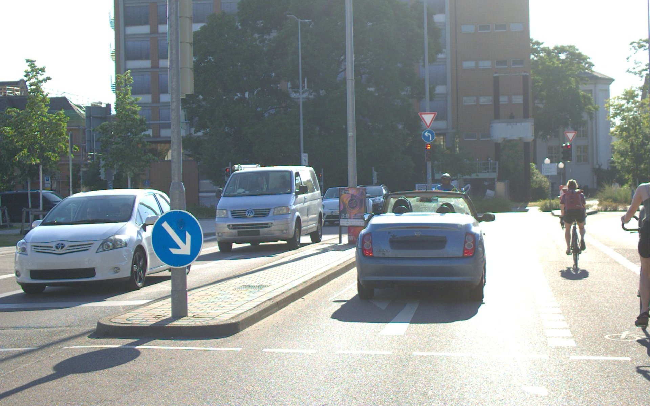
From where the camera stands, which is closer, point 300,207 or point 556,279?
point 556,279

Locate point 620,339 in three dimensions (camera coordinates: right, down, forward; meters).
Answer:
(2.94, 1.38, 11.43)

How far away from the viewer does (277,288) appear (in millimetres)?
15267

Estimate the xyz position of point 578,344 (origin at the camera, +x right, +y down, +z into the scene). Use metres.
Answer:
(2.44, 1.39, 11.10)

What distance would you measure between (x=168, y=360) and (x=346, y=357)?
1.56m

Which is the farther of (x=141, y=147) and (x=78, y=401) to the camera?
(x=141, y=147)

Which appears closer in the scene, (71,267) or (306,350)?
(306,350)

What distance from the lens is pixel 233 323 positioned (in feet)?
38.4

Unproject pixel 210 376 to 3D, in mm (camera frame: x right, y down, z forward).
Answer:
(-896, 1404, 9212)

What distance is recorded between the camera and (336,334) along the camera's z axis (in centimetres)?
1181

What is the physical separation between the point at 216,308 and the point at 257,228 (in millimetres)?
13424

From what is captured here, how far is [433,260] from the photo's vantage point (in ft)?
46.5

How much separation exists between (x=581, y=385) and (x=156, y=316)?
200 inches

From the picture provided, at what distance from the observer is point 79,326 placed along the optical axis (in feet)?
41.6

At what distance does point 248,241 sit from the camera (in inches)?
1060

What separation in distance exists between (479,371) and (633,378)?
1.22m

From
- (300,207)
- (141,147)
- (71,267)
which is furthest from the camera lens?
(141,147)

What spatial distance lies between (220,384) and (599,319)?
18.8 feet

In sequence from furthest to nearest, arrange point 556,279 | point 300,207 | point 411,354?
point 300,207, point 556,279, point 411,354

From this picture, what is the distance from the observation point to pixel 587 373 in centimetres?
941

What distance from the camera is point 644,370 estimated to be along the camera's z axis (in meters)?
9.54

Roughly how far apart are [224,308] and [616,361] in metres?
4.77

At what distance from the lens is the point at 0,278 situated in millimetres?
20525
